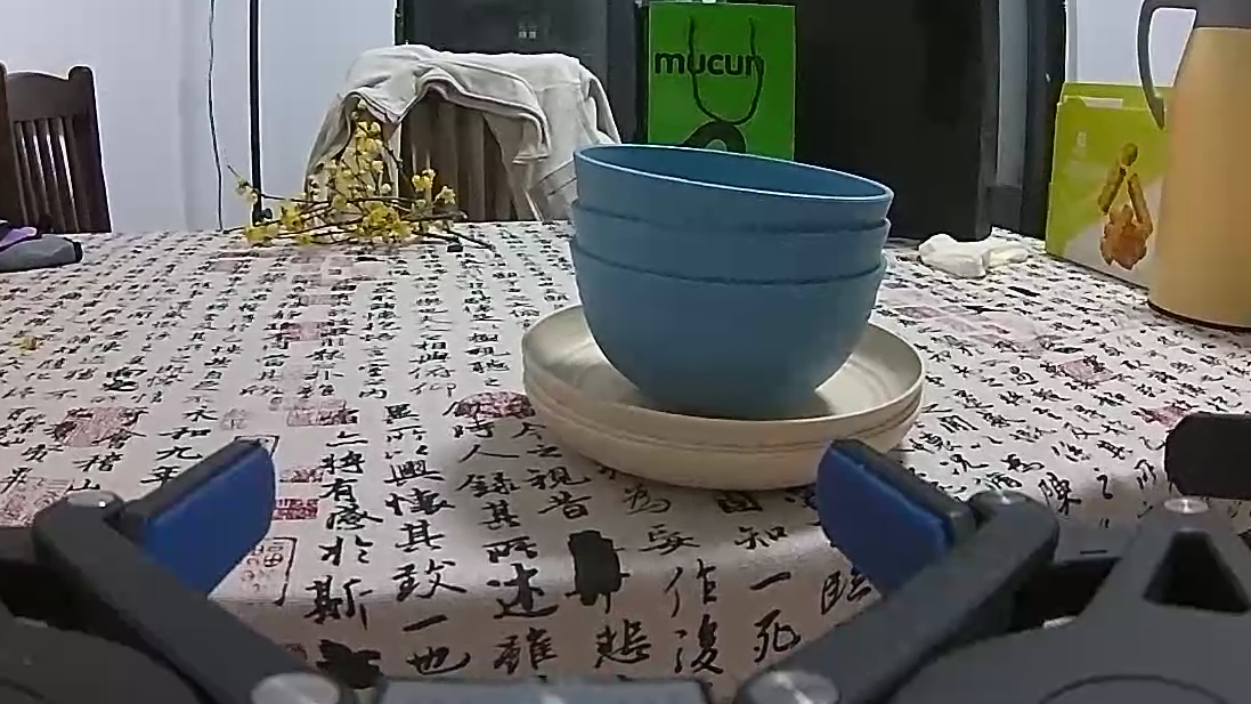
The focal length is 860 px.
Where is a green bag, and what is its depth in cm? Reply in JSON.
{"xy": [723, 89], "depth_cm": 98.9}
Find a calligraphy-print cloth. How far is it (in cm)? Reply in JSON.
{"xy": [375, 391], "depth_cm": 48.4}
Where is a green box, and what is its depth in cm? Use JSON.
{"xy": [1105, 186], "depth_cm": 78.1}
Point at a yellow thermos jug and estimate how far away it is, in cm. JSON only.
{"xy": [1225, 152], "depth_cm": 55.4}
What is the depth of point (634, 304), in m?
0.36
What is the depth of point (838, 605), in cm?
30.7
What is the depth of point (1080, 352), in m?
0.52
